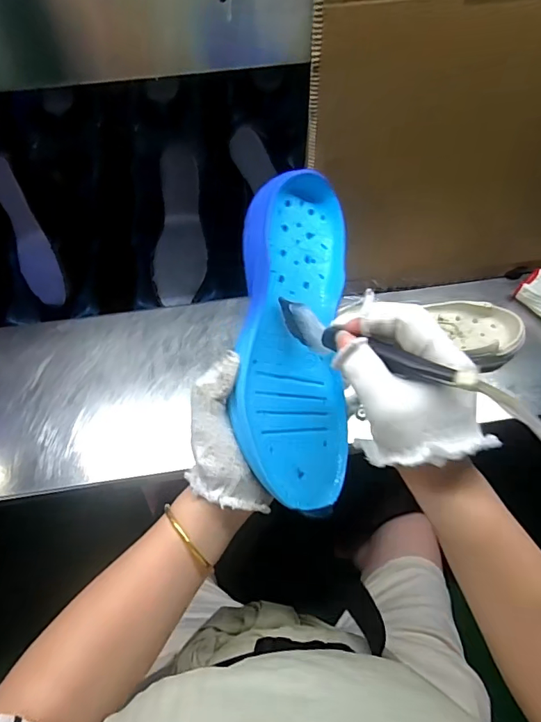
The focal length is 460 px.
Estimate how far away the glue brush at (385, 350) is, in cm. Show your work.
Edge pixels: (283, 315), (477, 390)
Actual span parallel to the image plane ≈ 13.9 cm
Span in the image = √((477 − 283)² + (390 − 315)²) = 208 px
Distance = focal length × actual span / span in the image = 460 × 13.9 / 208 = 30.7 cm
